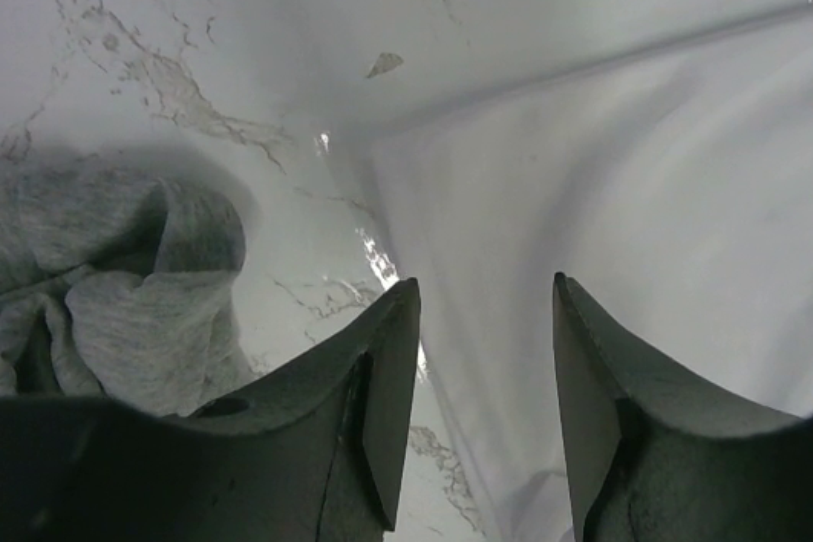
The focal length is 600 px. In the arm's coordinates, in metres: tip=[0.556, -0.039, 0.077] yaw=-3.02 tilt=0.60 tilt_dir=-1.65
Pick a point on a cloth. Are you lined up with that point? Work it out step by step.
Cloth: at (115, 262)
Going straight down, the gripper lands at: (461, 223)
Offset right in the image: about -0.108 m
Offset up in the image: about -0.004 m
Image right, in the arm's axes = (cos(yaw), sin(yaw)) = (cos(-3.02), sin(-3.02)) = (-0.993, -0.121)
Image up, in the arm's axes = (-sin(yaw), cos(yaw)) = (0.121, -0.993)
Move = offset right * image right + offset up * image up = -0.108 * (-0.993, -0.121) + (-0.004) * (0.121, -0.993) = (0.107, 0.017) m
New position = tip + move = (0.556, -0.039) + (0.107, 0.017) = (0.663, -0.022) m
Length of the move = sqrt(0.107^2 + 0.017^2) = 0.108 m
Lined up (within 0.02 m)? 0.108 >= 0.02, so no
